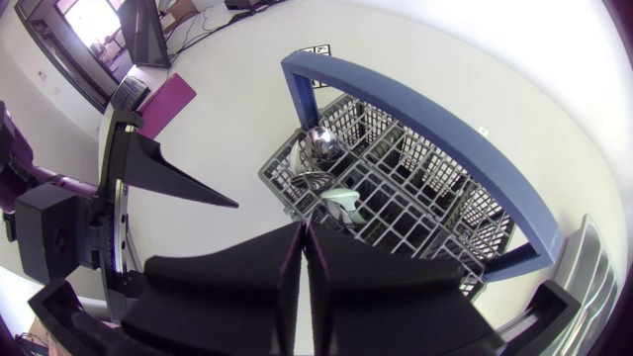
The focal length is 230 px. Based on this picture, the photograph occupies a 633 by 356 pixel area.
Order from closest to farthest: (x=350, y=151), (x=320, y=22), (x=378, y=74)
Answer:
(x=378, y=74) < (x=350, y=151) < (x=320, y=22)

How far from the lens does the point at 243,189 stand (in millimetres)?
351

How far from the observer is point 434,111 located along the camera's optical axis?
0.09 metres

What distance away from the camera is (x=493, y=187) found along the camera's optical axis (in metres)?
0.07

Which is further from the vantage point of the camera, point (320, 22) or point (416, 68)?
point (320, 22)

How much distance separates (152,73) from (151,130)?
0.42 meters

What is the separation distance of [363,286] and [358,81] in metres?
0.09

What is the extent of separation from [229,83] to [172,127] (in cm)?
18.3

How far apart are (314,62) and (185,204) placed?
357 millimetres

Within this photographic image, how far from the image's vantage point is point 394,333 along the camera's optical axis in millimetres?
35

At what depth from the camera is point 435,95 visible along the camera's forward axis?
1.133 ft

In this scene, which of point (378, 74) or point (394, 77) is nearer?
point (378, 74)

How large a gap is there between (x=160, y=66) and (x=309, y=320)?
0.95 meters

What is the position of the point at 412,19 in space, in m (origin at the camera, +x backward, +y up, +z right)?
(-0.476, 0.409, 0.292)

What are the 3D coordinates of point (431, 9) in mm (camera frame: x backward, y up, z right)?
(-412, 410, 323)

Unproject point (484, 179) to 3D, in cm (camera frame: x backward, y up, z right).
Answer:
(-7.1, -0.5, 7.2)

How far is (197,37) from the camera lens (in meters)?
0.76

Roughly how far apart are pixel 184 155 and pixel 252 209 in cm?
21.9

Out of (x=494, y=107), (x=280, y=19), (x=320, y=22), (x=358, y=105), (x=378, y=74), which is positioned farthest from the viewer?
(x=280, y=19)

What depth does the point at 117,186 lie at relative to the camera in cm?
10.5

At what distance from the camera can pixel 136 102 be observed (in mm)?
608

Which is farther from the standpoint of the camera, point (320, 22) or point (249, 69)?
point (320, 22)

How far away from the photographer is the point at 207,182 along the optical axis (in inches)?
14.82
